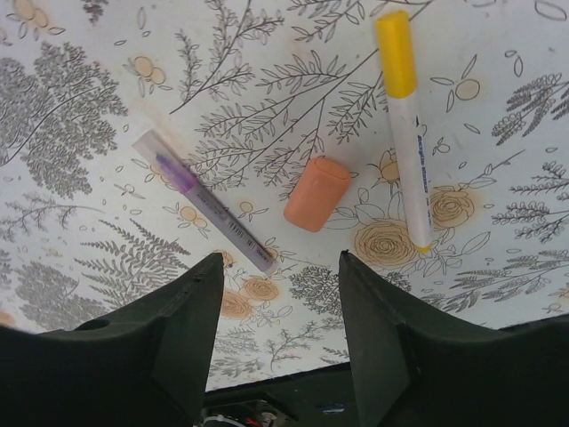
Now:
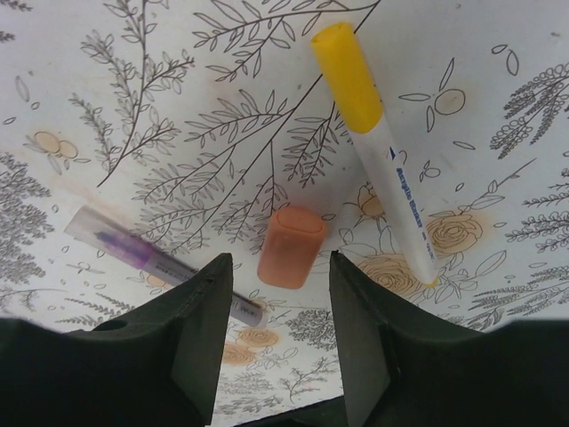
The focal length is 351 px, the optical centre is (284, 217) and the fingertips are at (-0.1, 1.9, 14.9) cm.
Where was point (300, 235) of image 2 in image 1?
[330, 178]
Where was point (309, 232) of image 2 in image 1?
[338, 178]
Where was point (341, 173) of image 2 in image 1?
[372, 136]
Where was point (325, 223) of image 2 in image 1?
[349, 178]
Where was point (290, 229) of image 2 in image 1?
[324, 172]
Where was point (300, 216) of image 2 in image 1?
[333, 165]
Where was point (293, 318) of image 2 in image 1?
[297, 273]
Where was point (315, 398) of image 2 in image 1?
[294, 367]
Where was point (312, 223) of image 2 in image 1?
[342, 171]
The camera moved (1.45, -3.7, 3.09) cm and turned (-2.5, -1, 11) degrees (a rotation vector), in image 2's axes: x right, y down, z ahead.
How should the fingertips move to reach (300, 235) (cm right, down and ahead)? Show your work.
In image 1: (330, 178)
Lens distortion: small
With the camera's turn undone = (330, 178) rotated by (2.5, 1, -11) degrees = (327, 154)
Disparity in y = 154 - 235 = -81 px
Pixels from centre = 154 - 217 = -63 px
Depth = (focal length * move down - pixels from centre * move ahead) / disparity = (351 * (-3.7) - (-63) * 3.09) / (-81) = (-1298.7 - (-194.67)) / (-81) = -1104.03 / (-81) = 13.6 cm
Right of the camera = (x - centre x) * depth / focal length = (300 - 284) * 13.6 / 351 = 0.6 cm
Down from the camera = (y - centre y) * depth / focal length = (235 - 217) * 13.6 / 351 = 0.7 cm
Offset = (right, down, depth) - fingertips = (0.6, 0.7, 13.6) - (-0.1, 1.9, 14.9) = (0.7, -1.2, -1.3) cm
Between the fingers? maybe
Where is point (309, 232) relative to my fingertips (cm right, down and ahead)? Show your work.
In image 1: (338, 178)
Lens distortion: small
With the camera's turn undone = (338, 178) rotated by (2.5, 1, -11) degrees = (335, 152)
Disparity in y = 152 - 232 = -80 px
Pixels from centre = 152 - 217 = -65 px
Depth = (focal length * move down - pixels from centre * move ahead) / disparity = (351 * (-3.7) - (-65) * 3.09) / (-80) = (-1298.7 - (-200.85)) / (-80) = -1097.85 / (-80) = 13.7 cm
Right of the camera = (x - centre x) * depth / focal length = (309 - 284) * 13.7 / 351 = 1.0 cm
Down from the camera = (y - centre y) * depth / focal length = (232 - 217) * 13.7 / 351 = 0.6 cm
Offset = (right, down, depth) - fingertips = (1.0, 0.6, 13.7) - (-0.1, 1.9, 14.9) = (1.1, -1.3, -1.2) cm
Between the fingers? maybe
